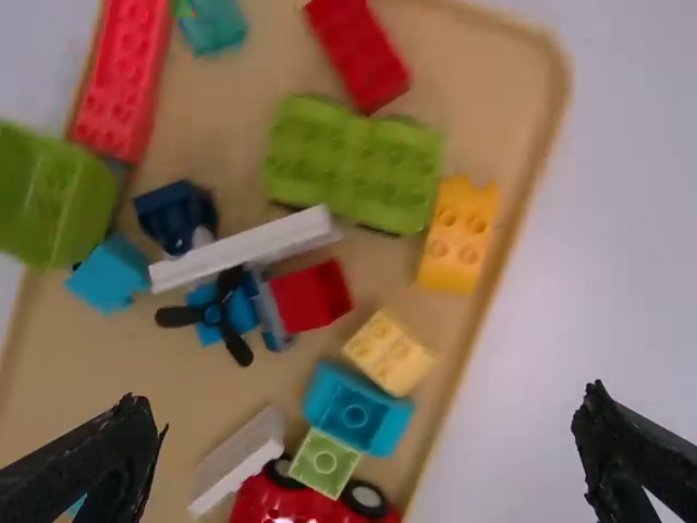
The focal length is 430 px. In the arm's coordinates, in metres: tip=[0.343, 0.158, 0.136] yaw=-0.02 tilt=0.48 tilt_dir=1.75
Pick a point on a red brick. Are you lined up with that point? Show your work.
Red brick: at (359, 56)
Going straight down, the gripper lands at: (384, 329)
Error right in the picture ≈ -0.013 m
Error up in the picture ≈ 0.150 m
Picture right, in the arm's axes = (cos(yaw), sin(yaw)) = (cos(-0.02), sin(-0.02)) = (1.000, -0.020)
Picture up, in the arm's axes = (-sin(yaw), cos(yaw)) = (0.020, 1.000)
Move = error right × picture right + error up × picture up = -0.013 × (1.000, -0.020) + 0.150 × (0.020, 1.000) = (-0.010, 0.150) m
Goal = tip + move = (0.343, 0.158) + (-0.010, 0.150) = (0.333, 0.308) m
Length of the move = √((-0.010)² + 0.150²) = 0.150 m
Lined up (within 0.02 m)? 0.150 ≥ 0.02, so no
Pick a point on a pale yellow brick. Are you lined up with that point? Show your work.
Pale yellow brick: at (389, 351)
Going straight down, the gripper lands at: (384, 329)
Error right in the picture ≈ 0.002 m
Error up in the picture ≈ -0.012 m
Picture right, in the arm's axes = (cos(yaw), sin(yaw)) = (cos(-0.02), sin(-0.02)) = (1.000, -0.020)
Picture up, in the arm's axes = (-sin(yaw), cos(yaw)) = (0.020, 1.000)
Move = error right × picture right + error up × picture up = 0.002 × (1.000, -0.020) + (-0.012) × (0.020, 1.000) = (0.002, -0.012) m
Goal = tip + move = (0.343, 0.158) + (0.002, -0.012) = (0.345, 0.146) m
Length of the move = √(0.002² + (-0.012)²) = 0.012 m
Lined up (within 0.02 m)? 0.012 < 0.02, so yes
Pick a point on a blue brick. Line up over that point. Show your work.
Blue brick: at (358, 409)
Going straight down, the gripper lands at: (384, 329)
Error right in the picture ≈ -0.015 m
Error up in the picture ≈ -0.045 m
Picture right, in the arm's axes = (cos(yaw), sin(yaw)) = (cos(-0.02), sin(-0.02)) = (1.000, -0.020)
Picture up, in the arm's axes = (-sin(yaw), cos(yaw)) = (0.020, 1.000)
Move = error right × picture right + error up × picture up = -0.015 × (1.000, -0.020) + (-0.045) × (0.020, 1.000) = (-0.016, -0.045) m
Goal = tip + move = (0.343, 0.158) + (-0.016, -0.045) = (0.327, 0.113) m
Length of the move = √((-0.016)² + (-0.045)²) = 0.048 m
Lined up already (within 0.02 m)? 0.048 ≥ 0.02, so no
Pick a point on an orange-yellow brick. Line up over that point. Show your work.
Orange-yellow brick: at (457, 235)
Going straight down, the gripper lands at: (384, 329)
Error right in the picture ≈ 0.040 m
Error up in the picture ≈ 0.053 m
Picture right, in the arm's axes = (cos(yaw), sin(yaw)) = (cos(-0.02), sin(-0.02)) = (1.000, -0.020)
Picture up, in the arm's axes = (-sin(yaw), cos(yaw)) = (0.020, 1.000)
Move = error right × picture right + error up × picture up = 0.040 × (1.000, -0.020) + 0.053 × (0.020, 1.000) = (0.041, 0.052) m
Goal = tip + move = (0.343, 0.158) + (0.041, 0.052) = (0.384, 0.210) m
Length of the move = √(0.041² + 0.052²) = 0.066 m
Lined up already (within 0.02 m)? 0.066 ≥ 0.02, so no
